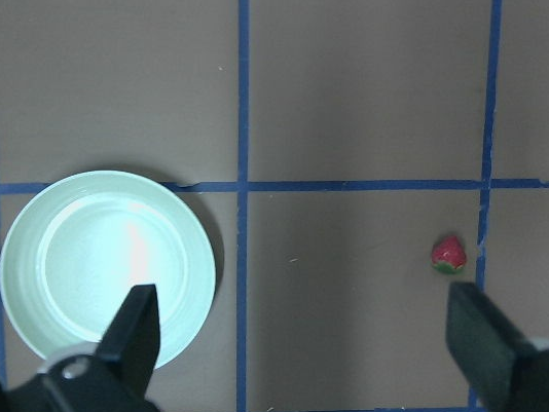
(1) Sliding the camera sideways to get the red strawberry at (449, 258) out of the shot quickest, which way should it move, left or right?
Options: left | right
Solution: left
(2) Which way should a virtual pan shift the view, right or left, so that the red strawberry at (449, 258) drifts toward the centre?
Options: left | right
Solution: right
